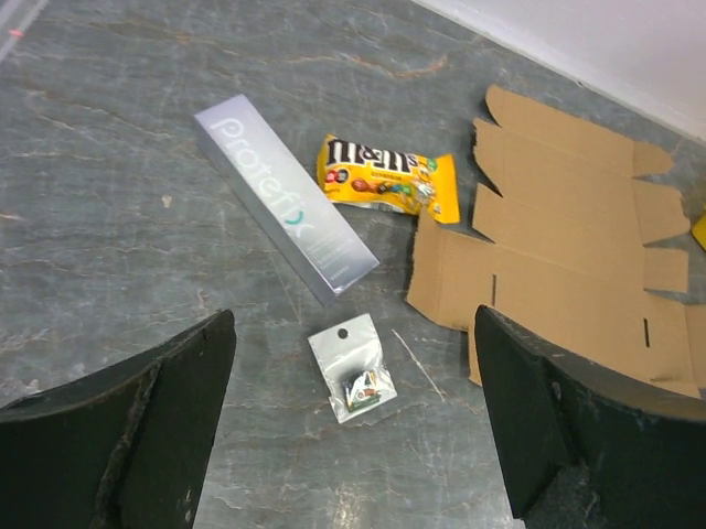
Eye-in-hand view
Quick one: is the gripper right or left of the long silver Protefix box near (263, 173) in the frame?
right
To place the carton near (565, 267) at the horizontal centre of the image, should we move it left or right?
left
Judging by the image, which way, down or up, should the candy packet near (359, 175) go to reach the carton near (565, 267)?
down
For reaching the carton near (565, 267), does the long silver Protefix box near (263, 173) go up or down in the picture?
down
